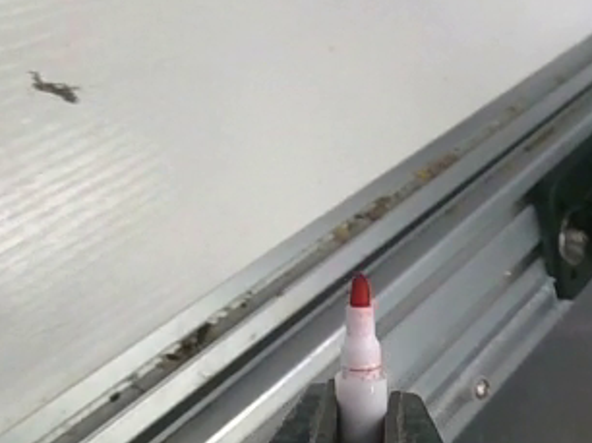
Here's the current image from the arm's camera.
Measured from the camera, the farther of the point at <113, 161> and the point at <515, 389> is the point at <515, 389>.
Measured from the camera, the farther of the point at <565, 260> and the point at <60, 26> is the point at <565, 260>.
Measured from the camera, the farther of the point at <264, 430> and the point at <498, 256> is the point at <498, 256>.
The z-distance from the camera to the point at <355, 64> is 277mm.
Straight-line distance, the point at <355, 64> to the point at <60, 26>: 108mm.
